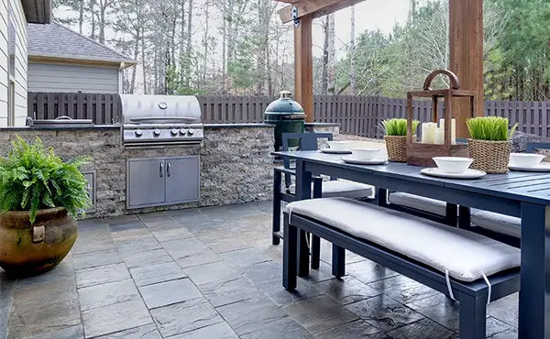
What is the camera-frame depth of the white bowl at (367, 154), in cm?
247.9
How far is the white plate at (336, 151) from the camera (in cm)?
304.0
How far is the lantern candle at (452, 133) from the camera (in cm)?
228.7
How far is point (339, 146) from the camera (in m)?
3.129
